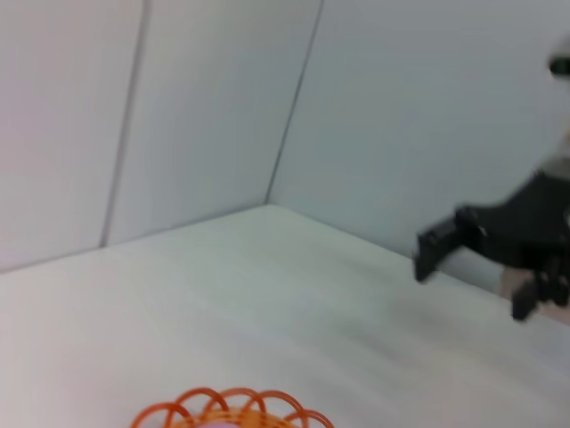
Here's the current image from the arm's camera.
1. Find the basket and give the pixel.
[233, 409]
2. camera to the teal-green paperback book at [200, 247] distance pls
I don't see the teal-green paperback book anywhere in the frame.
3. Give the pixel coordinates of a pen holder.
I can't answer that: there isn't a pen holder in the photo.
